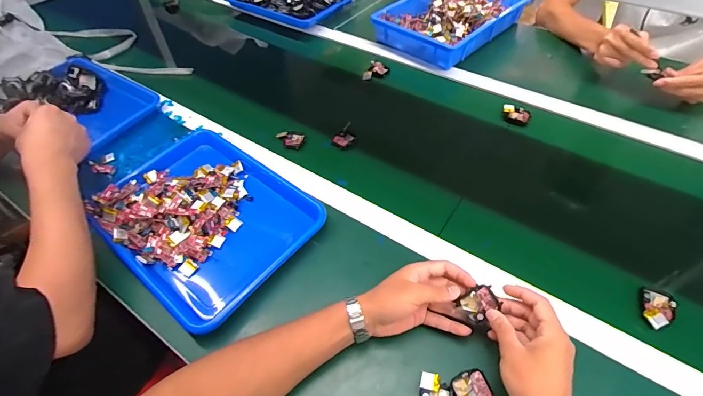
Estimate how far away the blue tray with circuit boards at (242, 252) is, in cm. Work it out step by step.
Edges: (142, 284), (266, 166)
Physical size ≈ 27.9 cm
Size in the image = √((266 − 142)² + (284 − 166)²) = 171 px
Focal length ≈ 370 px
Depth = focal length × physical size ÷ size in the image = 370 × 27.9 ÷ 171 = 60.4 cm
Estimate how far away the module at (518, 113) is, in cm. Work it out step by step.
Edges: (502, 109), (530, 118)
Physical size ≈ 5.9 cm
Size in the image = √((530 − 502)² + (118 − 109)²) = 29 px
Depth = focal length × physical size ÷ size in the image = 370 × 5.9 ÷ 29 = 75.3 cm
